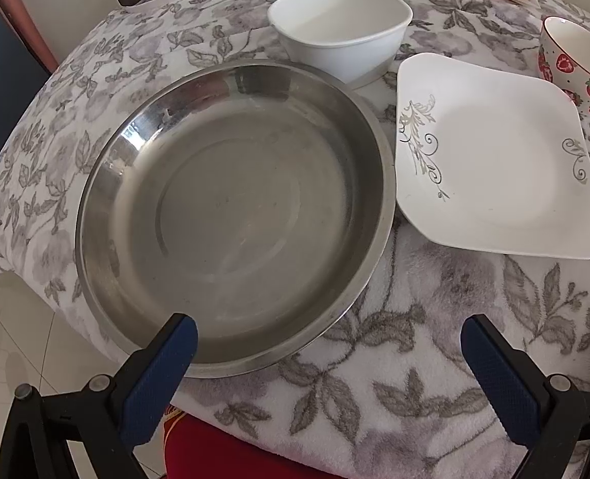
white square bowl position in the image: (341, 28)
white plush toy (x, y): not in view
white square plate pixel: (497, 157)
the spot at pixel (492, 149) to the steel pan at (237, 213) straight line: 20 centimetres
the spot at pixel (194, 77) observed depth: 24 centimetres
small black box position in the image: not in this picture
